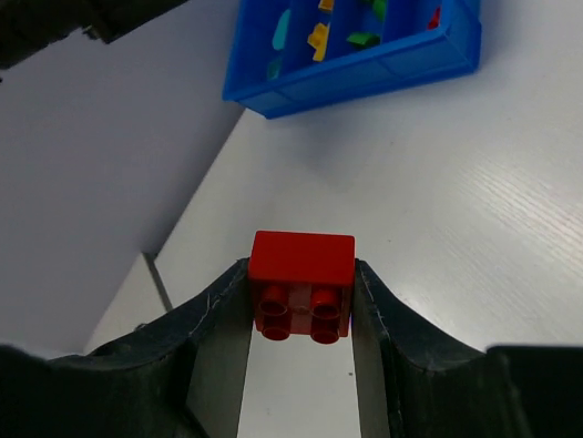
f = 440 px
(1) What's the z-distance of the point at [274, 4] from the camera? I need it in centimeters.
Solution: Around 66.4 centimeters
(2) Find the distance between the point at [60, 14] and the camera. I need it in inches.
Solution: Around 15.7 inches
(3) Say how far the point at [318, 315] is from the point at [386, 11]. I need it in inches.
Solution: Around 17.0 inches
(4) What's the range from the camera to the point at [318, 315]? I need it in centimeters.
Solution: Around 13.4 centimeters
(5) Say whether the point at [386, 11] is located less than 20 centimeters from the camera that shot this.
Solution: No
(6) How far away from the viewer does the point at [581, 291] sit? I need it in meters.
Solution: Around 0.332 meters
